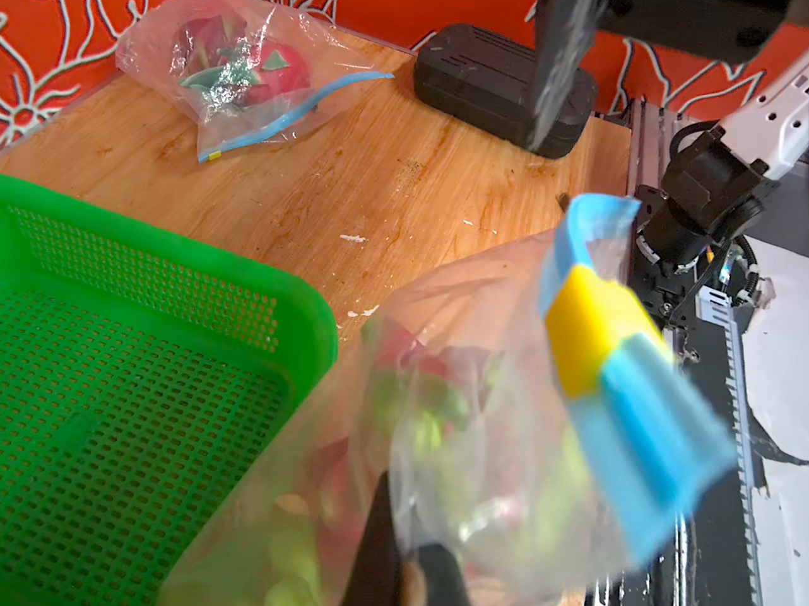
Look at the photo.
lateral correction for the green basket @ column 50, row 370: Left 30 cm.
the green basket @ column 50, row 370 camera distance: 36 cm.
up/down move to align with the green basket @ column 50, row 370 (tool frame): Down 16 cm.
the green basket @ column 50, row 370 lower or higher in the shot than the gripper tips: Higher.
